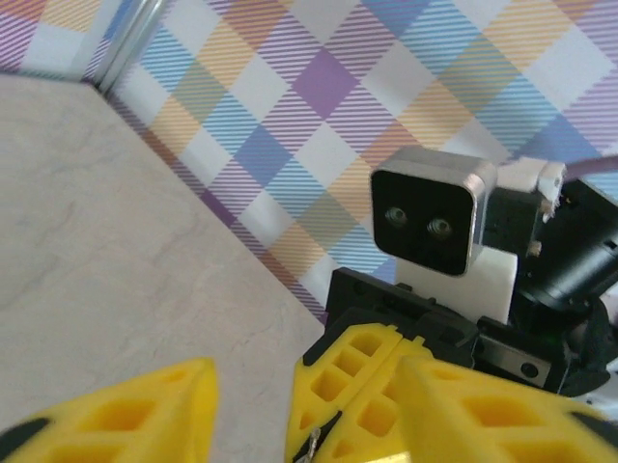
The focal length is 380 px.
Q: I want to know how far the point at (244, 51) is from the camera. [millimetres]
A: 685 millimetres
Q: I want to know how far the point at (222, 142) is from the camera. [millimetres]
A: 742 millimetres
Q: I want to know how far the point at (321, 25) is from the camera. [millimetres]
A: 638 millimetres
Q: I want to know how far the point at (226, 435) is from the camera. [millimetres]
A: 407 millimetres
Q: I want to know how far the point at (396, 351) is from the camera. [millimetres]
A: 138 millimetres
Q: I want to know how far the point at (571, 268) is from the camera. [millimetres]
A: 184 millimetres
